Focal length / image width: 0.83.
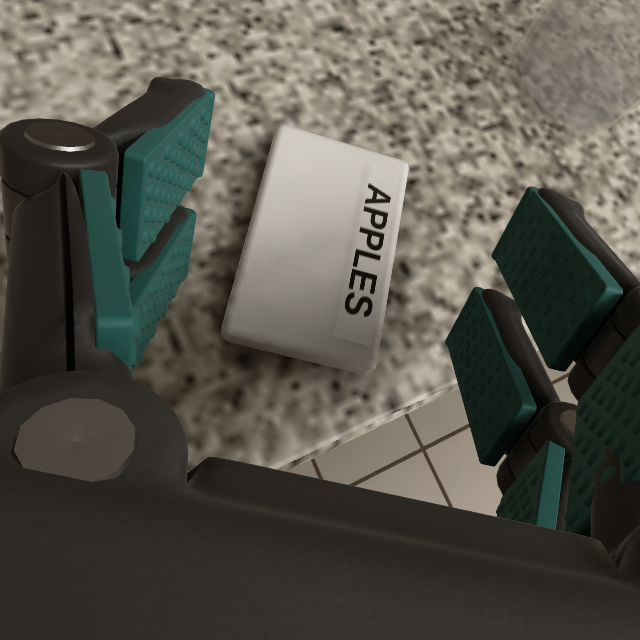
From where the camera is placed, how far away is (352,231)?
0.587ft

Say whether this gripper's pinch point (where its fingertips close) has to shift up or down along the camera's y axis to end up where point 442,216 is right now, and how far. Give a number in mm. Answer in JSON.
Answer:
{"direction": "up", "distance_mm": 24}

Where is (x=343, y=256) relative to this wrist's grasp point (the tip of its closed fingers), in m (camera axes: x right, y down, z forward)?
(0.002, -0.006, 0.047)

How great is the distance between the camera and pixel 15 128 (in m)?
0.076

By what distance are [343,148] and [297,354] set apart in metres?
0.076

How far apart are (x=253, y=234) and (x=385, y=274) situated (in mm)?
45

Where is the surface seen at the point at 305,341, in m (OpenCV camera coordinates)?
(-0.004, 0.007, 0.164)

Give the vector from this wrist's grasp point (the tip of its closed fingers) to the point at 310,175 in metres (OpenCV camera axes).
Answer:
(-0.009, -0.034, 0.054)

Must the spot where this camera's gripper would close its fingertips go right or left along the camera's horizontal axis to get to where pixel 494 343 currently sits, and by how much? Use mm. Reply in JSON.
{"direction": "right", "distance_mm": 36}

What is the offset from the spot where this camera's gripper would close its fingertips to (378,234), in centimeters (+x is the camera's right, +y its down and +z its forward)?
(1.4, -1.4, 5.2)

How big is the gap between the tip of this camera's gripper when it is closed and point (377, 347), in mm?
49

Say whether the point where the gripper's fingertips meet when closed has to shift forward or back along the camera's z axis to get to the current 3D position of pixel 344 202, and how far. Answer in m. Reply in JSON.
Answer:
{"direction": "forward", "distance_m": 0.054}

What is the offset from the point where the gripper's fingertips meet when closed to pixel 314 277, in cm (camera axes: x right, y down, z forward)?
(-0.8, 0.2, 4.3)

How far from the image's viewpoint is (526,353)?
124 millimetres

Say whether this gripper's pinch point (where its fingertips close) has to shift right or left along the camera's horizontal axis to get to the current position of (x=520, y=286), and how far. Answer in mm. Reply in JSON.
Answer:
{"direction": "right", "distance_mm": 39}

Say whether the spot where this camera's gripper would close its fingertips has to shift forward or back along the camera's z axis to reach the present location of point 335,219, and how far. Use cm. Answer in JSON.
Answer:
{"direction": "forward", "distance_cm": 5.1}

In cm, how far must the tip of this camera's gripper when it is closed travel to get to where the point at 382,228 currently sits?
5.7

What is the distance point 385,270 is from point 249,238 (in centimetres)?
4.6

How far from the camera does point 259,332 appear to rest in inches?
6.38

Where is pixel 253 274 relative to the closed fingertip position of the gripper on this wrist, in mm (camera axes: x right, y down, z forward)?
(-27, 1, 39)
